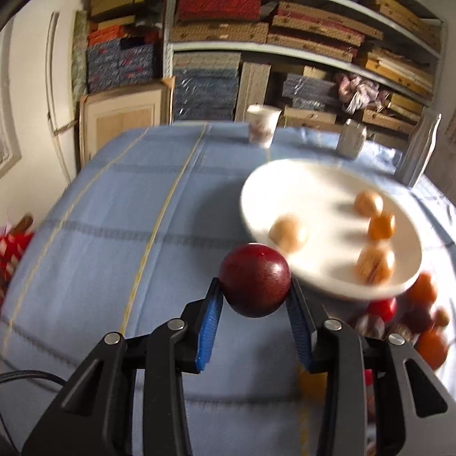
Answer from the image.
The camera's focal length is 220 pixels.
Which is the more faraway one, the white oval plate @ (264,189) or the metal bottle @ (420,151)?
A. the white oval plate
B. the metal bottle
B

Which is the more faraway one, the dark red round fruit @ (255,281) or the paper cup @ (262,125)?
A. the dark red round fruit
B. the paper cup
B

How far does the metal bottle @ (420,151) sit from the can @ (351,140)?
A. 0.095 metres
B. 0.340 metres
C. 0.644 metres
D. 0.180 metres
D

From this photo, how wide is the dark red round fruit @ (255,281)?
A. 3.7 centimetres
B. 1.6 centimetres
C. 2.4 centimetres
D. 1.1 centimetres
A

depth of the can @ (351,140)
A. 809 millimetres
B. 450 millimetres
B

